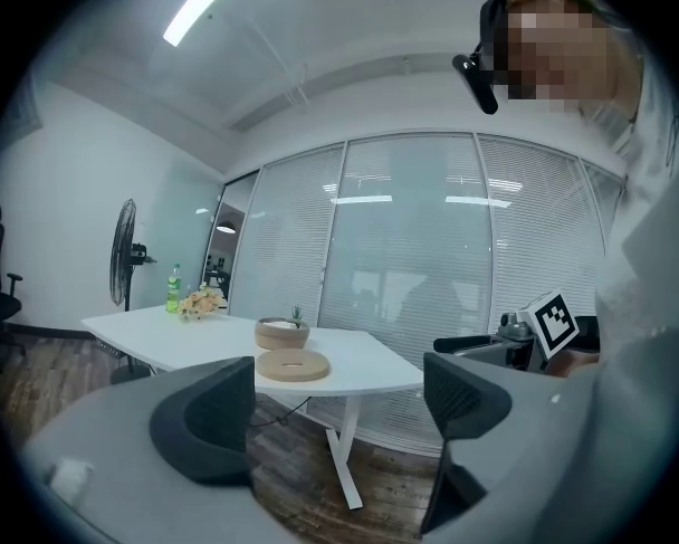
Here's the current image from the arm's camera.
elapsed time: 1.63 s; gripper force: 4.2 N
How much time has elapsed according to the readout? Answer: The elapsed time is 1.63 s.
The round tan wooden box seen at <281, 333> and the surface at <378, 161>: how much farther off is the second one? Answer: 0.64 meters.
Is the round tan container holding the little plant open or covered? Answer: Open
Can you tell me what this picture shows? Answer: A fisheye view of an office room with a white table holding a few items, glass partitions with blinds behind it, and a person at the right edge whose face is blurred out.
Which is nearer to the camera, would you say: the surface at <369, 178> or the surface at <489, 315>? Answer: The surface at <489, 315>.
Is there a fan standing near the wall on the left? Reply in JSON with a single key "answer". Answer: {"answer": "yes"}
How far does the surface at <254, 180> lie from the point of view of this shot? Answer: 1.88 meters.
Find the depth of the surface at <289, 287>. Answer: 1.33 meters.
